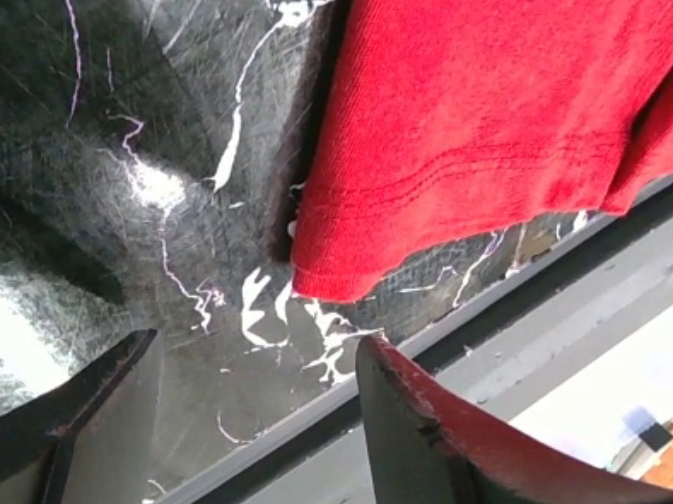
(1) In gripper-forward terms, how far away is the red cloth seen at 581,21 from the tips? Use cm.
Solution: 6.7 centimeters
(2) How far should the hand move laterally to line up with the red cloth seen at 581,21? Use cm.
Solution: right: 7.8 centimeters
